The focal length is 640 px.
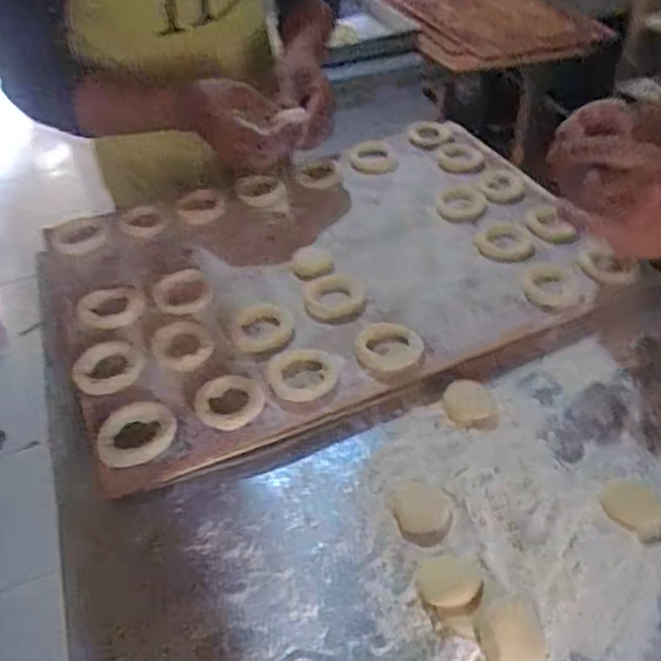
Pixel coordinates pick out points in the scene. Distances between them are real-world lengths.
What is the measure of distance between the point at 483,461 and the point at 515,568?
10.3 cm

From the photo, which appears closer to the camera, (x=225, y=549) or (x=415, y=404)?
(x=225, y=549)

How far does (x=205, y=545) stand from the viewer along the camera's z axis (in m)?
0.500

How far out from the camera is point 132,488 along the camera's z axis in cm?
53.5

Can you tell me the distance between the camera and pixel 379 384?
1.967 ft

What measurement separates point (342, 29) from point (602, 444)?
6.590 feet

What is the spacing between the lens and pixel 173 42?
0.909 metres

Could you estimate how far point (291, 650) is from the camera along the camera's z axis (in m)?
0.440

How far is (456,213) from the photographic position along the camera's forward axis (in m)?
0.798

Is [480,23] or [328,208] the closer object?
[328,208]

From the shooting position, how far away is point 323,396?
0.585 meters

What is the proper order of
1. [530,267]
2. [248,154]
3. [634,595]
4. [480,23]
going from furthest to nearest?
[480,23]
[248,154]
[530,267]
[634,595]

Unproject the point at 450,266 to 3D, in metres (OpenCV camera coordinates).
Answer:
(0.135, -0.072, 0.721)

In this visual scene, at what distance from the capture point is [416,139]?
937 millimetres

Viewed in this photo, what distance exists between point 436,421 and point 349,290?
7.20 inches

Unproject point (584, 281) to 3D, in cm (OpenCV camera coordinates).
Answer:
(27.2, -5.2, 68.4)

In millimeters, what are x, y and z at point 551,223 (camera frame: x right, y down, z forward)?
(265, -129, 767)

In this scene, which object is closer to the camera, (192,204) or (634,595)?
(634,595)

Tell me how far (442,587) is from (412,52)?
178.8cm

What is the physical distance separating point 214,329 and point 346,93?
1536 mm

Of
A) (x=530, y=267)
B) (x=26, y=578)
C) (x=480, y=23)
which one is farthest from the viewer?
(x=480, y=23)

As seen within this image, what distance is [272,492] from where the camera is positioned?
1.755ft

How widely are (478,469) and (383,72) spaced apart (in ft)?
5.424
